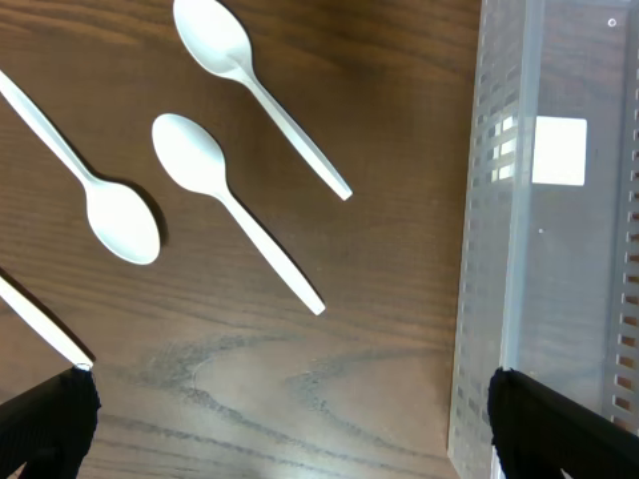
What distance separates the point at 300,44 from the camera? 28.9 centimetres.
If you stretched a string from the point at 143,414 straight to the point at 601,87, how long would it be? 38.1 centimetres.
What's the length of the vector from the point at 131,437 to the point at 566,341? 30.1 centimetres.
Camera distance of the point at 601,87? 30.6 centimetres.
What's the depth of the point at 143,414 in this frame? 28.0 centimetres.
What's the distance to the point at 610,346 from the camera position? 30.2 centimetres.
